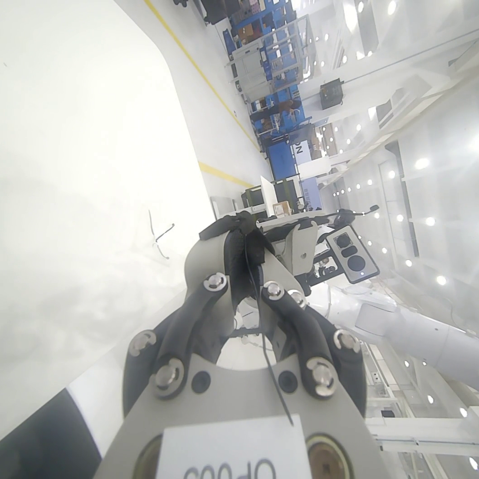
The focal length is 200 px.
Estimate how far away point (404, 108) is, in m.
4.371
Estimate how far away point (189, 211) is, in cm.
49.8
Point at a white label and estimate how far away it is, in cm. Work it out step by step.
Position in the image: (266, 448)
Endpoints: (162, 446), (305, 446)
Size in the image = 305 - 162 = 143 px
True size ≈ 3.5 cm
Depth = focal length · true size / size in the image = 200 · 3.5 / 143 = 4.9 cm
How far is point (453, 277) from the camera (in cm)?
398.4
